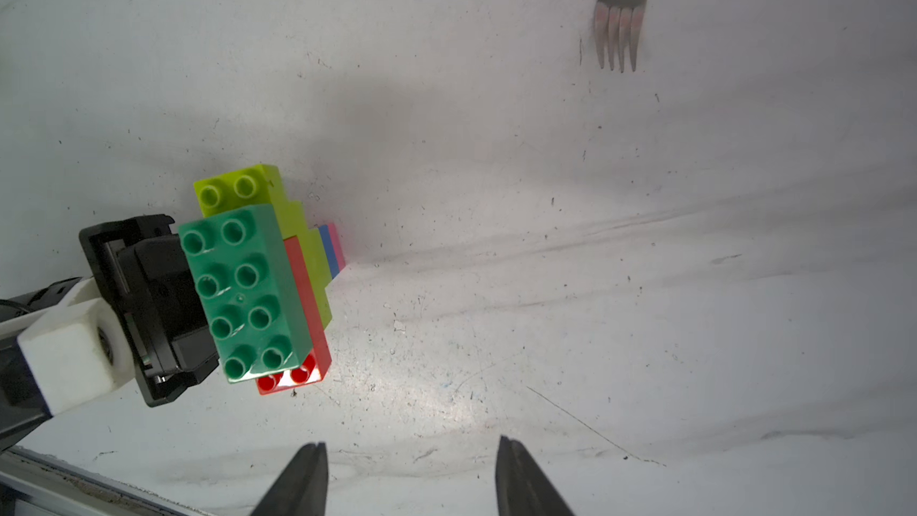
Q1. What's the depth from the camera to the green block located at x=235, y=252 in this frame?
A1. Around 144 millimeters.

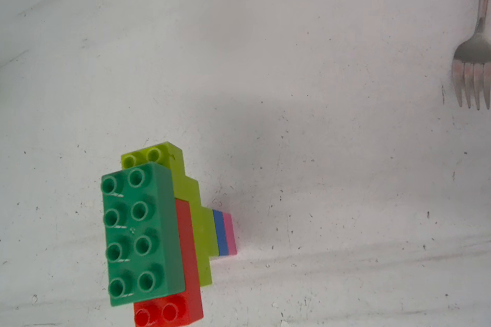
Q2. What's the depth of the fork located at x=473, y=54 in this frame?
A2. Around 264 millimeters.

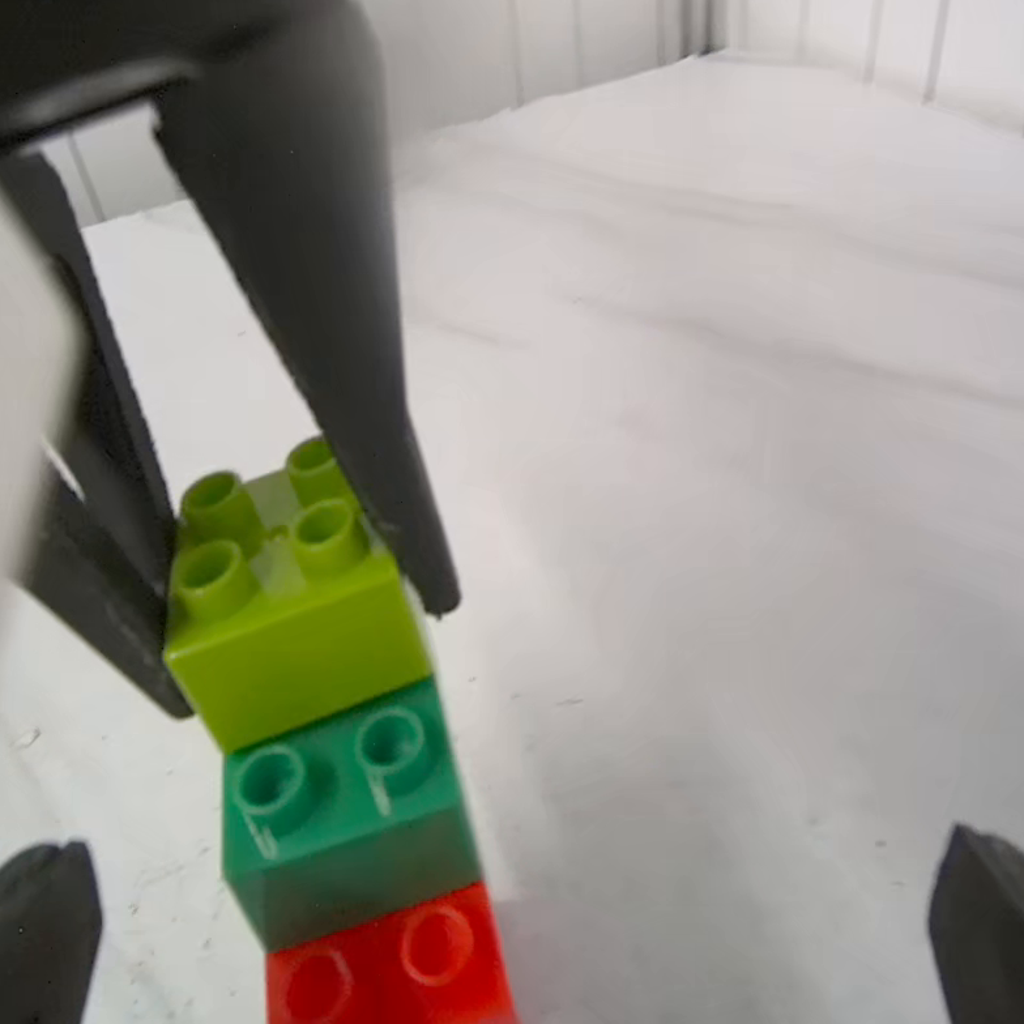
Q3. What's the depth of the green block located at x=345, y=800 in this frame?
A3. Around 122 millimeters.

